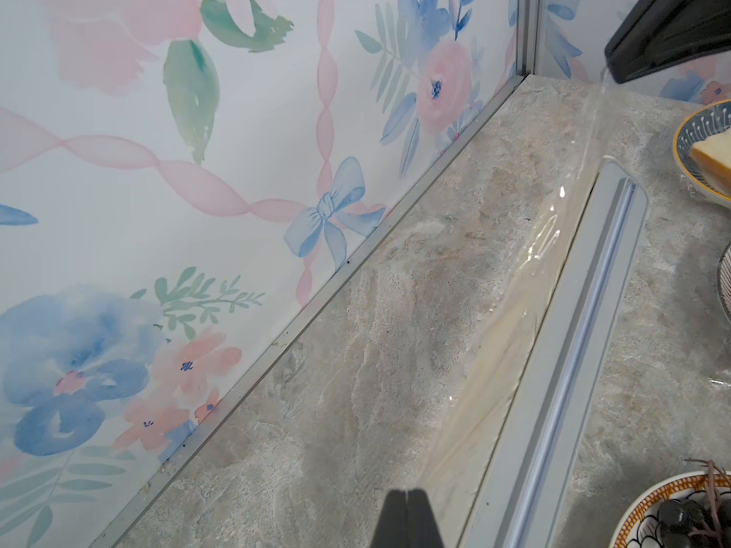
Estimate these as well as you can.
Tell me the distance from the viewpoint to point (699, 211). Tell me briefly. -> By my estimate, point (699, 211) is 417 millimetres from the camera.
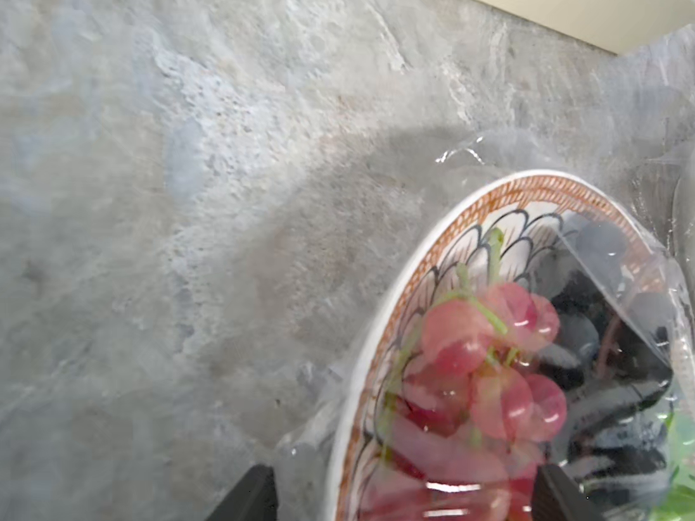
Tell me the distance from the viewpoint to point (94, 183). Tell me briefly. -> By my estimate, point (94, 183) is 107 millimetres from the camera.
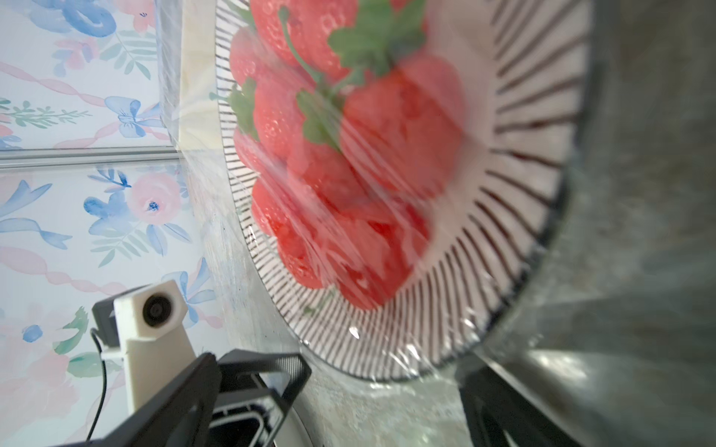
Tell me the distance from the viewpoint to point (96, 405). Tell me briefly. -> By my estimate, point (96, 405) is 534 millimetres from the camera.
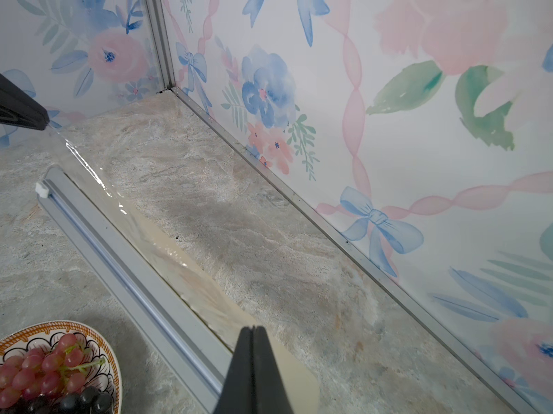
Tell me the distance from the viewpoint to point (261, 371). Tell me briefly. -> By my estimate, point (261, 371) is 69 millimetres from the camera.
